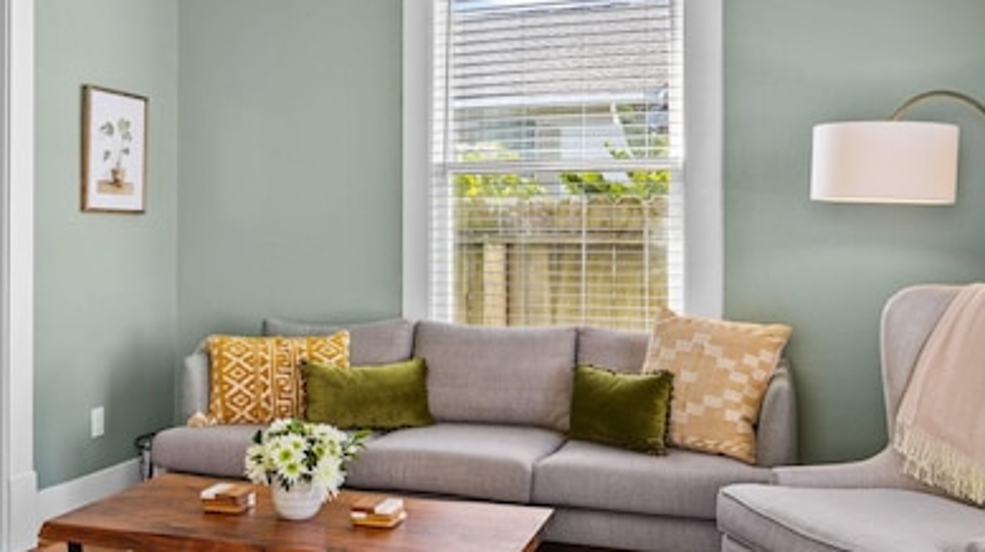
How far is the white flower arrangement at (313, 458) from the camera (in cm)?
272.9
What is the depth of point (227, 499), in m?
2.846
